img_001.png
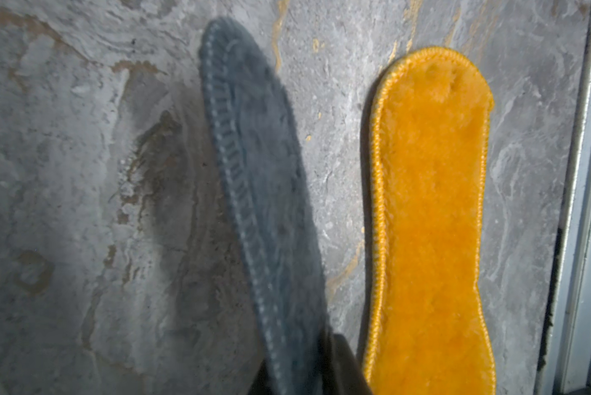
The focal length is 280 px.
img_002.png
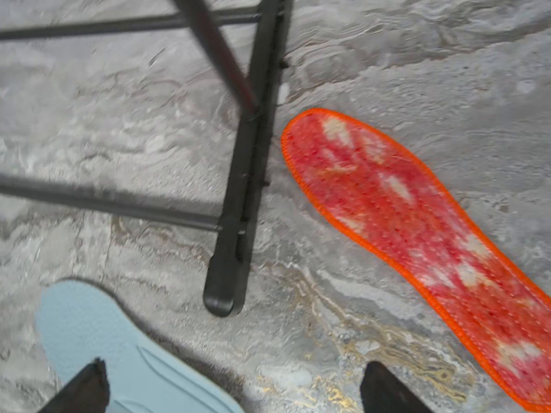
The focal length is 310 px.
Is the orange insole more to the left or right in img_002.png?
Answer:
right
